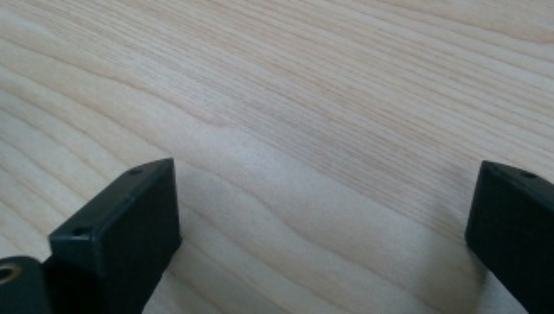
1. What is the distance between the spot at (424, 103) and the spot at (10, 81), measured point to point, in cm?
About 14.3 cm.
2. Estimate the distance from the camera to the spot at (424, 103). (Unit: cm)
About 12.1 cm.
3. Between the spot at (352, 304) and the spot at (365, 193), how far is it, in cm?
About 3.1 cm.
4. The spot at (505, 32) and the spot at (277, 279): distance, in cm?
About 12.3 cm.
